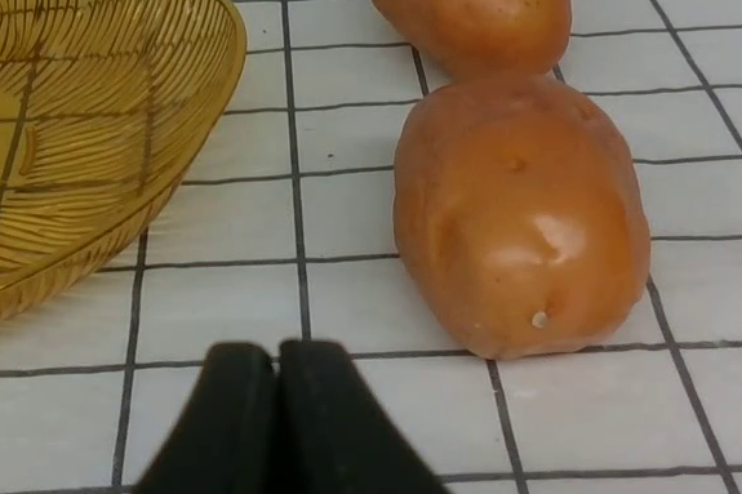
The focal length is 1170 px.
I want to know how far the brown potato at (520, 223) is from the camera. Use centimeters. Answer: Around 28.2 cm.
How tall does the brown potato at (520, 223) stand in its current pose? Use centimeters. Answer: Around 6.0 cm.
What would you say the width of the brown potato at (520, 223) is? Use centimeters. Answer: Around 6.3 cm.
